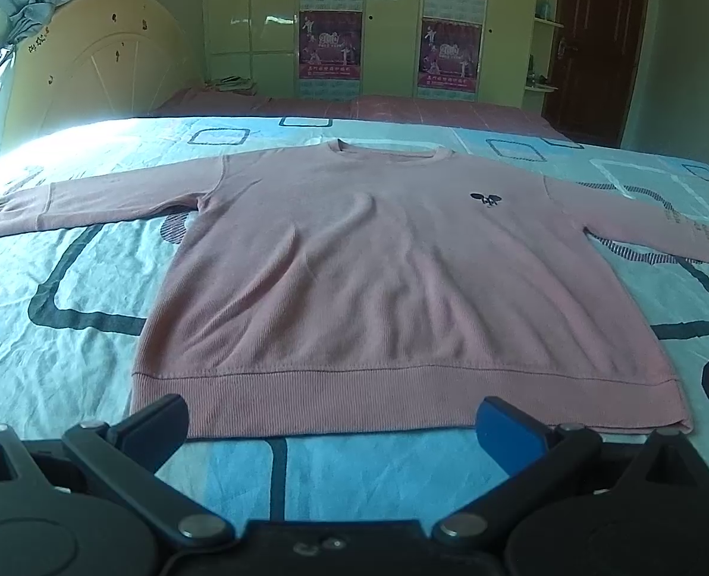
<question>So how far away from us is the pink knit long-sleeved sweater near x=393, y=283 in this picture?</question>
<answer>Roughly 429 millimetres</answer>
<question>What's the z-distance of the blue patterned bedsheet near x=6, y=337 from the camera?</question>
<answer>Roughly 323 millimetres</answer>
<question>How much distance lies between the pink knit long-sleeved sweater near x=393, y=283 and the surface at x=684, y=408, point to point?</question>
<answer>Roughly 302 millimetres</answer>
